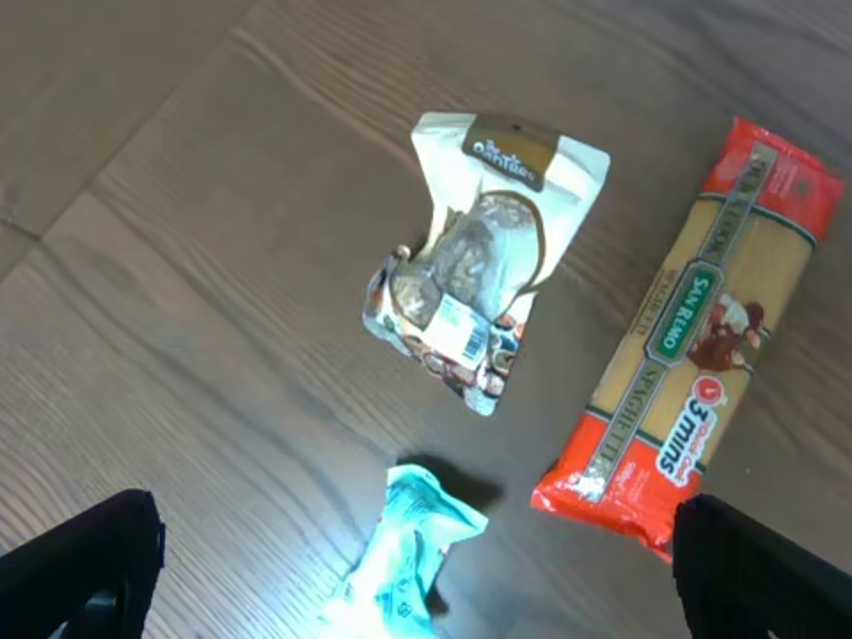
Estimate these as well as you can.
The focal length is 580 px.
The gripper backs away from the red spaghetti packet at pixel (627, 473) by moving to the left.
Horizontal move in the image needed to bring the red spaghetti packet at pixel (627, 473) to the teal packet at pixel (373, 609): left.
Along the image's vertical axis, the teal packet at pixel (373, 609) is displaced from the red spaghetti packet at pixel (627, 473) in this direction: down.
